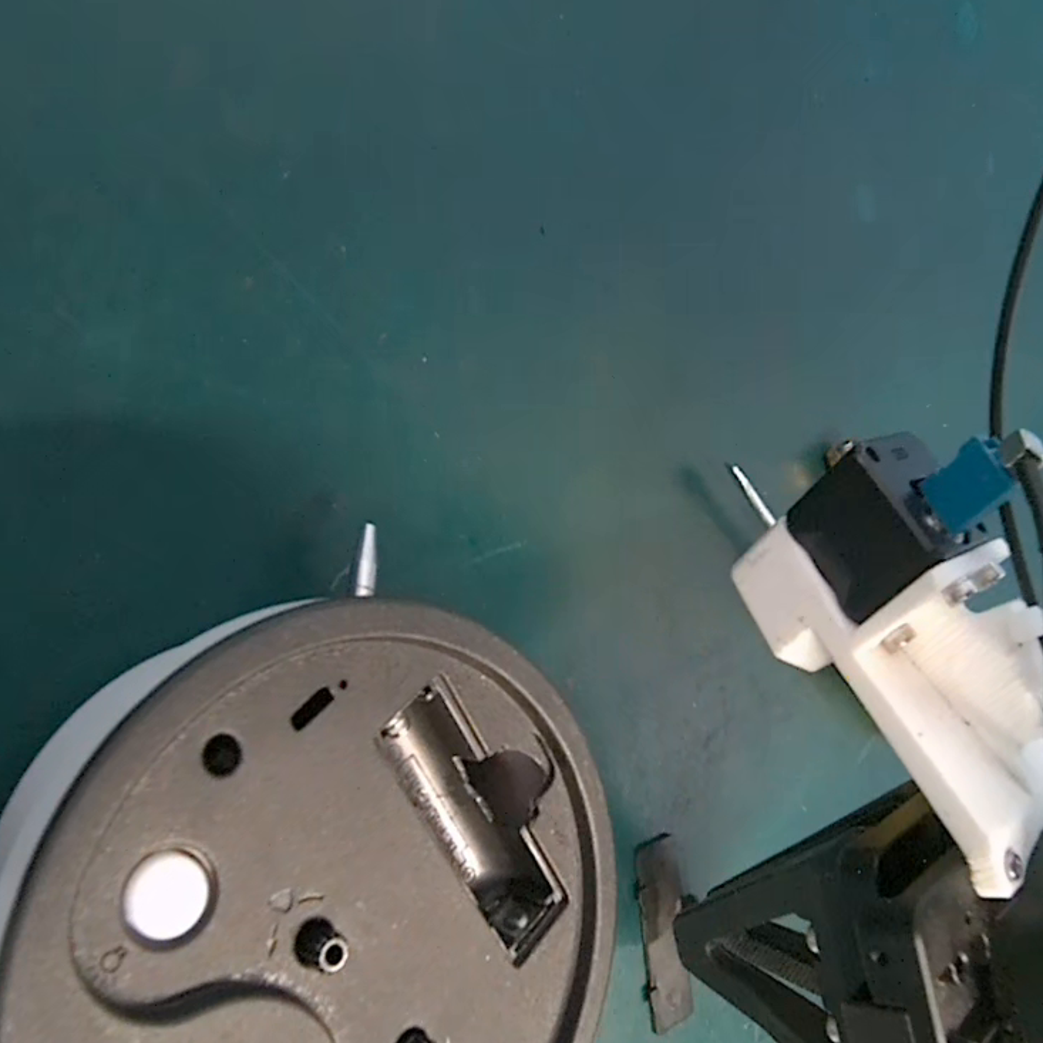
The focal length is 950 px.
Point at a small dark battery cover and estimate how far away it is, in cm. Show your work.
Pixel: (662, 932)
Edges: (654, 836), (676, 1026)
Size in the image = √((676 − 654)² + (1026 − 836)²) = 191 px
Real size ≈ 5.6 cm
Depth = focal length × real size ÷ size in the image = 950 × 5.6 ÷ 191 = 27.9 cm
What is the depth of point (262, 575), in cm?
20.0
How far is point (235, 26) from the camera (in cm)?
19.2
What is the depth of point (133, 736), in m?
0.132
